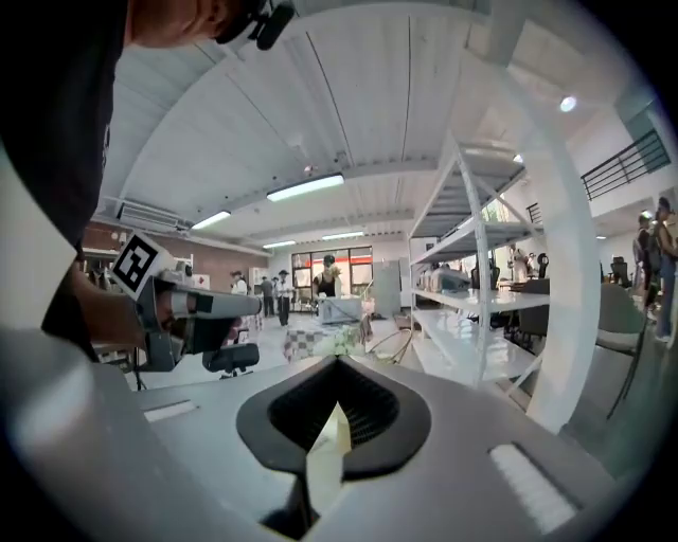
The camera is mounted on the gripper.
how much farther the surface at x=387, y=240 is than the surface at x=361, y=157 = 2.9 meters.
the surface at x=433, y=326 camera depth = 1.6 meters.
Distance (the surface at x=277, y=216, the surface at x=361, y=157) = 2.5 meters.
sensor-to-surface at x=376, y=314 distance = 4.9 meters.
the surface at x=315, y=267 depth from viewpoint = 4.5 meters.
